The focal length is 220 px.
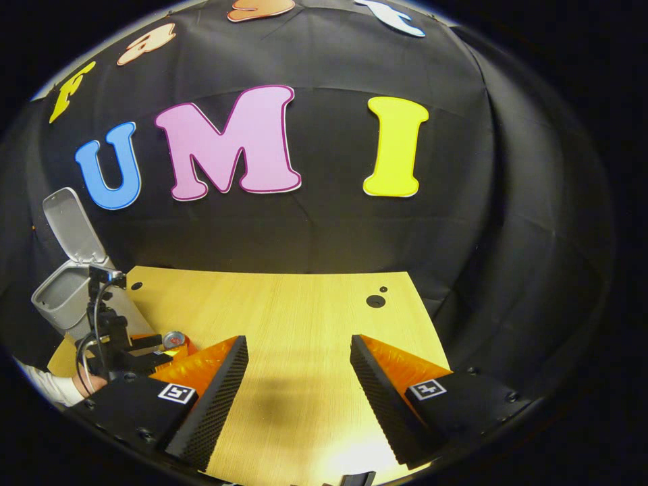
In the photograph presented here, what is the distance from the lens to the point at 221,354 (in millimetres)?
105

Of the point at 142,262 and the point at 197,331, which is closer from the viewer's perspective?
the point at 197,331

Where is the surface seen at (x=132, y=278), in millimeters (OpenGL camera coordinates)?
(-806, -170, -643)

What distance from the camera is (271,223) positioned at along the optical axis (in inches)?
24.23

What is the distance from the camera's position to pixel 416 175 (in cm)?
53.8

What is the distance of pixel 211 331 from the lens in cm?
49.4

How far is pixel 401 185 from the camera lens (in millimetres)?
559

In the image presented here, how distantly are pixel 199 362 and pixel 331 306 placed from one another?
0.560m

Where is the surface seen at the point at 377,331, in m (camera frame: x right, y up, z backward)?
(0.155, -0.270, -0.536)

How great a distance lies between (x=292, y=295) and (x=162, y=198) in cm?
54.5

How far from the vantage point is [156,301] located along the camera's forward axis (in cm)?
56.5

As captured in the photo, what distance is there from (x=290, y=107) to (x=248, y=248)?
49.5cm

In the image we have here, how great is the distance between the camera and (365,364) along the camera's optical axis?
0.352 feet

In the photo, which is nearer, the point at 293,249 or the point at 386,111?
the point at 386,111

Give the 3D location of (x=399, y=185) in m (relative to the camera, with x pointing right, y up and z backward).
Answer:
(0.215, 0.179, -0.557)

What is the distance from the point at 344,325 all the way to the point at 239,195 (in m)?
0.501

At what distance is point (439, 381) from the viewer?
0.069m

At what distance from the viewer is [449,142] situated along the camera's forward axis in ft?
1.565

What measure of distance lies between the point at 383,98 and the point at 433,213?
40.3cm

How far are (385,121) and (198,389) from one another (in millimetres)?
609
